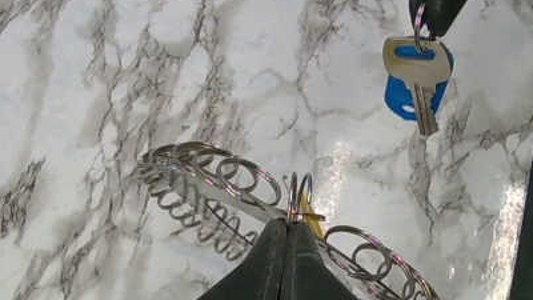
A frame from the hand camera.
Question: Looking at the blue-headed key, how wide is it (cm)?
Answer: 2.2 cm

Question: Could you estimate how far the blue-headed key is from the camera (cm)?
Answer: 18.7 cm

